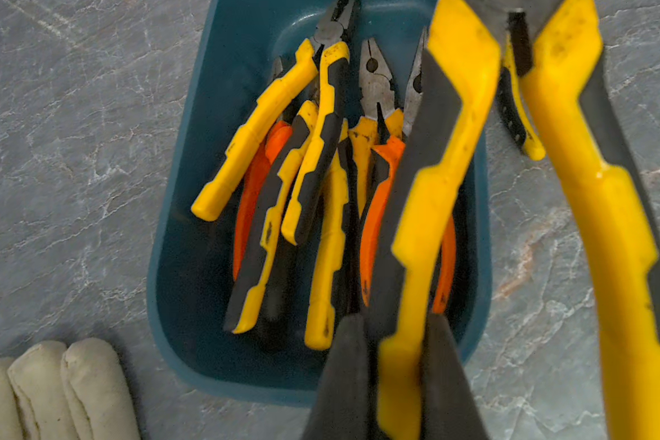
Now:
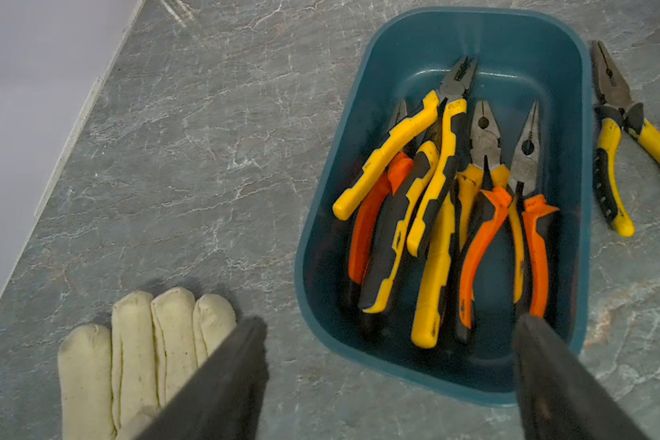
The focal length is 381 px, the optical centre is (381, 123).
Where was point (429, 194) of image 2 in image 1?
[305, 167]
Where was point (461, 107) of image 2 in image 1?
[340, 51]
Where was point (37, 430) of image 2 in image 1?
out of view
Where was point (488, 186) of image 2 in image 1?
[383, 138]
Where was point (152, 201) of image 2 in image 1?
[2, 244]
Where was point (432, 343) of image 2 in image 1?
[327, 344]
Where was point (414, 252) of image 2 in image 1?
[293, 241]
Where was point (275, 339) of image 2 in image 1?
[170, 371]
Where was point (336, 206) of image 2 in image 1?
[195, 207]
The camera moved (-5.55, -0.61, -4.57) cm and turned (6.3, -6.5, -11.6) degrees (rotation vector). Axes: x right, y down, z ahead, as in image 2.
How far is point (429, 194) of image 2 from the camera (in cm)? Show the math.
Match in image 1: (305, 167)
Lens distortion: small
With the camera's turn undone = (305, 167) rotated by (-6.3, 6.5, 11.6) degrees = (337, 197)
Shift in x = 337 - 429 = -92 px
Pixels from centre = 337 - 381 = -44 px
Depth = (focal length × move right - pixels from centre × move ahead) / shift = (381 × (-5.55) - (-44) × (-4.57)) / (-92) = (-2114.55 - 201.08) / (-92) = -2315.63 / (-92) = 25.2 cm
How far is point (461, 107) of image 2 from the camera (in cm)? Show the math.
Match in image 1: (340, 51)
Lens distortion: small
With the camera's turn undone = (340, 51) rotated by (-6.3, 6.5, 11.6) degrees = (394, 91)
Shift in x = 394 - 461 = -67 px
Pixels from centre = 394 - 381 = 13 px
Depth = (focal length × move right - pixels from centre × move ahead) / shift = (381 × (-5.55) - 13 × (-4.57)) / (-67) = (-2114.55 - (-59.41)) / (-67) = -2055.14 / (-67) = 30.7 cm
